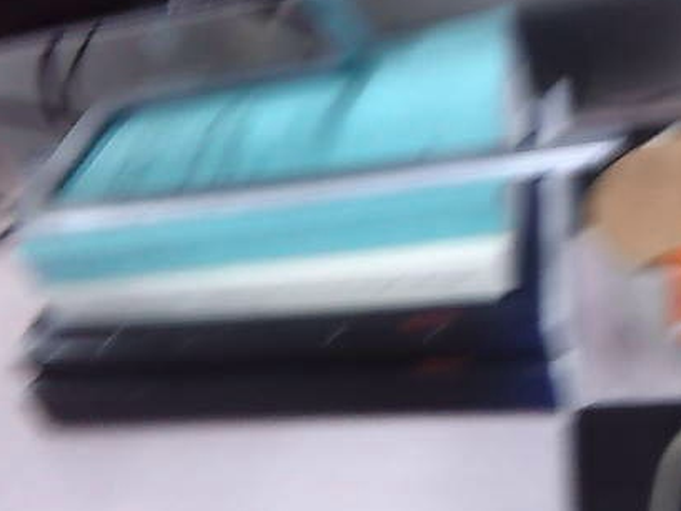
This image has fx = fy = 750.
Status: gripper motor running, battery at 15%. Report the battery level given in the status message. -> The battery is at 15%.
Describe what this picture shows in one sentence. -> A stack of teal, white and dark layered items sits on a pale surface, with a tan rounded shape and a bit of orange at the right edge.
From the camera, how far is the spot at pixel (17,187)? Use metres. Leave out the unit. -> 0.659
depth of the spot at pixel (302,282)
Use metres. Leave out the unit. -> 0.377
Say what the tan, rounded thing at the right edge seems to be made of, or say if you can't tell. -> The photo isn't clear enough to tell what it is made of.
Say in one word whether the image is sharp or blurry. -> Blurry
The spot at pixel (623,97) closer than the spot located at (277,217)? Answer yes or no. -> No.
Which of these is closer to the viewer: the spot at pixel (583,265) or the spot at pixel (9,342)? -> spot at pixel (583,265)
